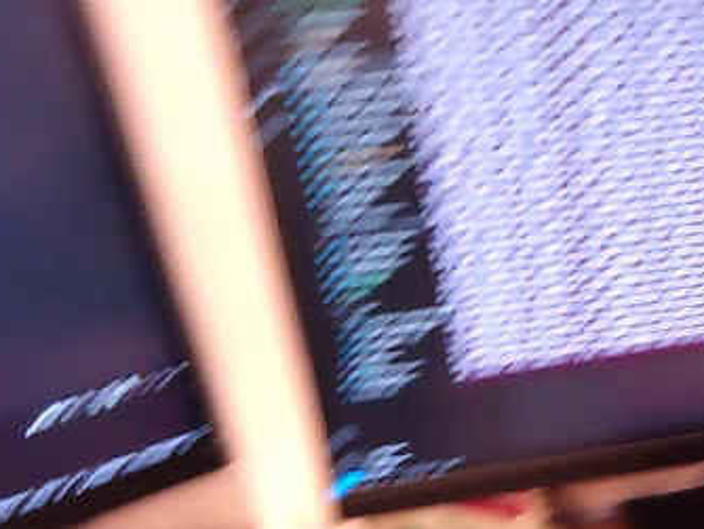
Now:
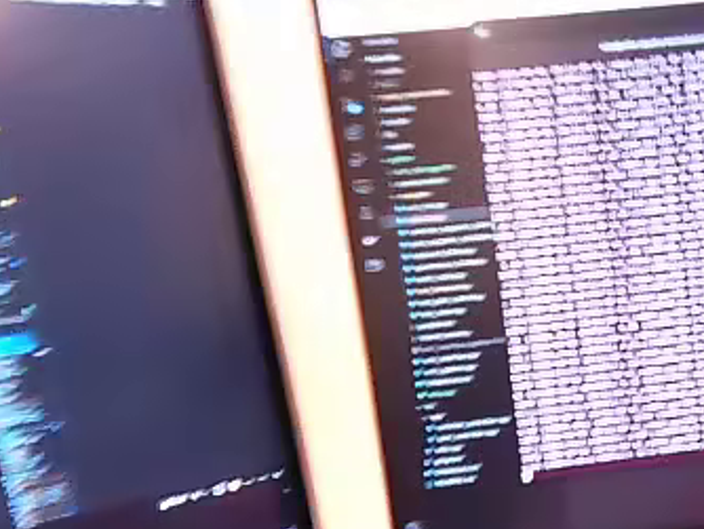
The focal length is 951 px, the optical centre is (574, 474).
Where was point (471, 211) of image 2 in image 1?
[388, 60]
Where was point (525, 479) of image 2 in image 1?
[464, 379]
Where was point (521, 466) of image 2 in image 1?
[459, 365]
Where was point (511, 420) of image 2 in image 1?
[445, 312]
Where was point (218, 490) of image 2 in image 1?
[105, 393]
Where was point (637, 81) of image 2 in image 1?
out of view
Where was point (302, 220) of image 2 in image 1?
[179, 60]
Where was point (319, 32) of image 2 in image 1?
out of view
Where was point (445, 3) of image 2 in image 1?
out of view
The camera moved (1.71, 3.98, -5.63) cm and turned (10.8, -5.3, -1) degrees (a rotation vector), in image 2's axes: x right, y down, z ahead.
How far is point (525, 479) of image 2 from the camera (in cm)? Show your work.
In image 1: (464, 379)
Lens distortion: small
Without the rotation = (464, 379) rotated by (-10.8, 5.3, 1) degrees = (553, 558)
Parallax in y = 558 - 479 = 79 px
Pixels from centre = 558 - 474 = 84 px
Depth = (focal length * move down - pixels from centre * move ahead) / parallax = (951 * 3.98 - 84 * (-5.63)) / 79 = (3784.98 - (-472.92)) / 79 = 4257.9 / 79 = 53.9 cm
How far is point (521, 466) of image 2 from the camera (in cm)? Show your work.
In image 1: (459, 365)
Lens distortion: small
Without the rotation = (459, 365) rotated by (-10.8, 5.3, 1) degrees = (548, 544)
Parallax in y = 544 - 466 = 78 px
Pixels from centre = 544 - 474 = 70 px
Depth = (focal length * move down - pixels from centre * move ahead) / parallax = (951 * 3.98 - 70 * (-5.63)) / 78 = (3784.98 - (-394.1)) / 78 = 4179.08 / 78 = 53.6 cm
